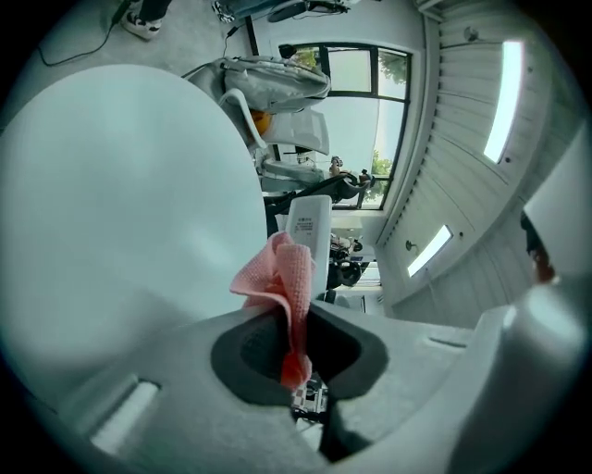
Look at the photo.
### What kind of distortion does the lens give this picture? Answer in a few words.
curved, fisheye distortion

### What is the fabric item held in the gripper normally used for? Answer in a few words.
wiping and cleaning

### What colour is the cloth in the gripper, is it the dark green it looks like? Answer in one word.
Pink

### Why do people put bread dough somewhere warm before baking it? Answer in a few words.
to help it rise

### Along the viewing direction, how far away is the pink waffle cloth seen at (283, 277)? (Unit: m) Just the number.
0.10

